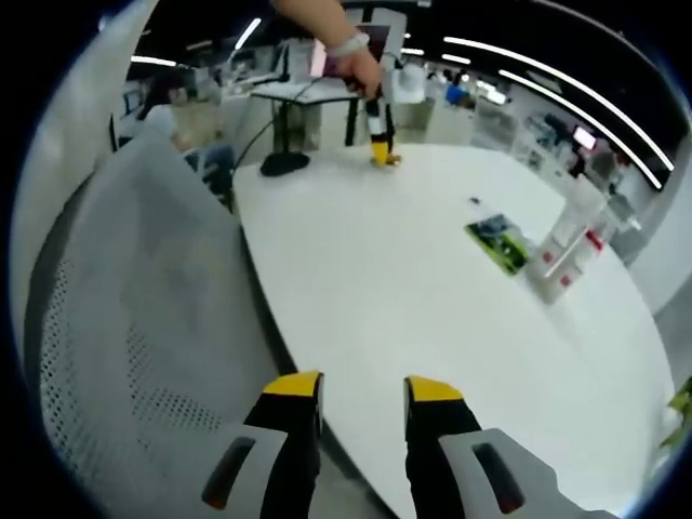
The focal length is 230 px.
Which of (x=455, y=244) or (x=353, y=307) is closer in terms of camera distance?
(x=353, y=307)

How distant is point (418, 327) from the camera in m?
0.23

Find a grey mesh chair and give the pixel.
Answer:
(130, 324)

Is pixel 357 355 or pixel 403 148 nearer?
pixel 357 355

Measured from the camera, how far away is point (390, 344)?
21.0 cm

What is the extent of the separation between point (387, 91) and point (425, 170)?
0.22 m

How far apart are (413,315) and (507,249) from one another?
228mm

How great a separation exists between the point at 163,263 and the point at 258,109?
1.68 m

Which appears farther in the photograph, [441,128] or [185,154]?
[441,128]

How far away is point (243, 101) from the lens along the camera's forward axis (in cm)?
112.2

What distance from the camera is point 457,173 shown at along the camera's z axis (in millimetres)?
502

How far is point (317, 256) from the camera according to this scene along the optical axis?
0.880ft

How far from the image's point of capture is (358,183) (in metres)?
0.39

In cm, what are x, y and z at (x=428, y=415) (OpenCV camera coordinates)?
(2.5, 5.3, 6.9)

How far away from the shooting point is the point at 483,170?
574 mm

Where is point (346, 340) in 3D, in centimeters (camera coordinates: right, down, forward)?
(-1.3, 6.5, 20.7)

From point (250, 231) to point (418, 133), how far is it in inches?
139.29

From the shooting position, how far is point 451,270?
0.925ft
